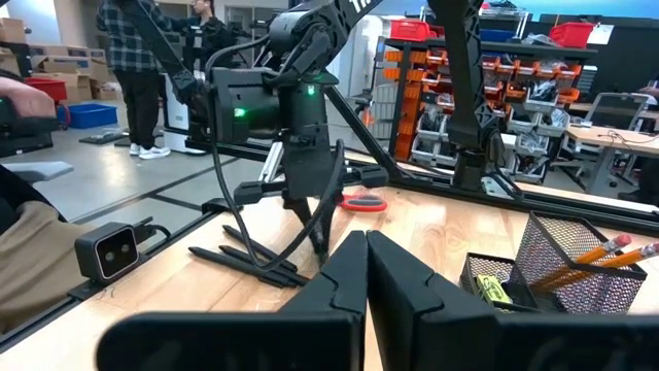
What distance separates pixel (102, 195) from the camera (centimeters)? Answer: 245.3 cm.
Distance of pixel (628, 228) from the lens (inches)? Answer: 21.7 in.
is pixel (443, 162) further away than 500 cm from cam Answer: Nope.
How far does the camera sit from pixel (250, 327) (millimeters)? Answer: 35 mm.
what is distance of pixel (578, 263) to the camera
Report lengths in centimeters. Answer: 26.9 cm.
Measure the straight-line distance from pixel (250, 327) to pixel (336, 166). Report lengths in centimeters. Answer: 31.4 cm.
